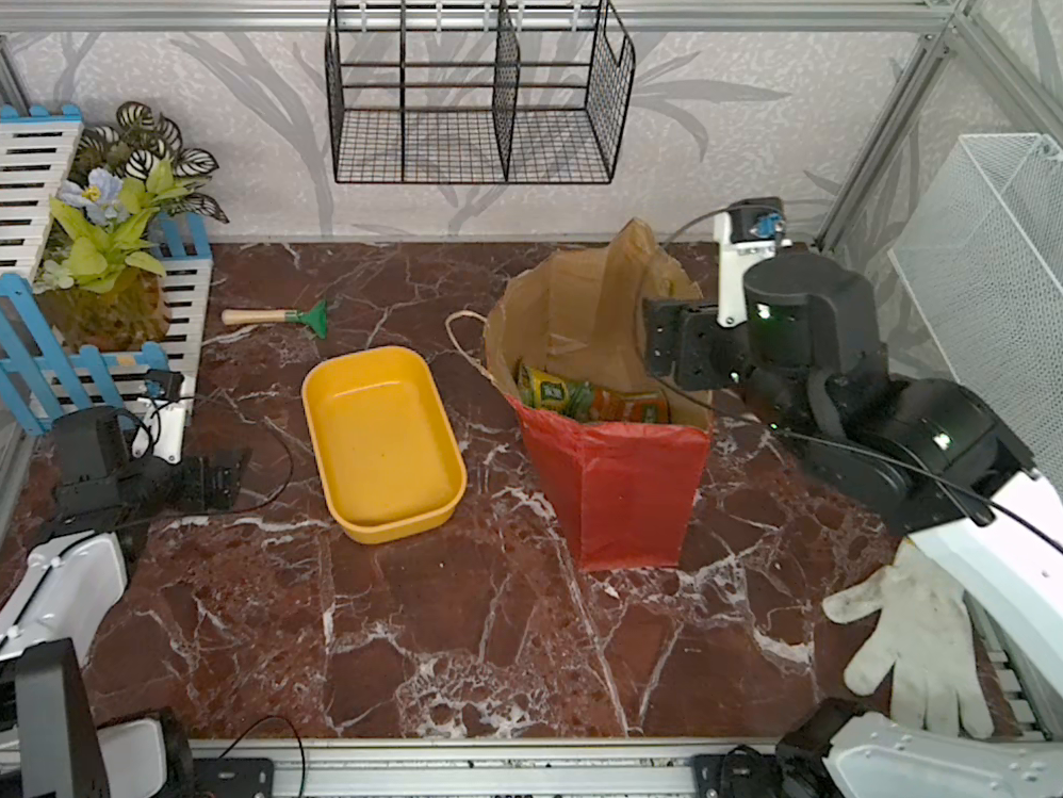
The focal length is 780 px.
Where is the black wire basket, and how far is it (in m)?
(415, 91), 1.076 m
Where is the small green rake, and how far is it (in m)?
(319, 319), 1.161 m
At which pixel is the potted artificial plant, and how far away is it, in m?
(109, 285), 0.923 m
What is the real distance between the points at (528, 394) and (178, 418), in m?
0.41
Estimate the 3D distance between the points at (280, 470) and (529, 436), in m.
0.36
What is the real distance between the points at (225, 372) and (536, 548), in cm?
47.8
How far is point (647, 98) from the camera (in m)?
1.08
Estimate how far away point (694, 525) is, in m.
0.94
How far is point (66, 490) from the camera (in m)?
0.69
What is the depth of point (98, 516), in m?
0.66
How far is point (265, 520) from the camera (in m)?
0.94
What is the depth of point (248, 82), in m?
1.06
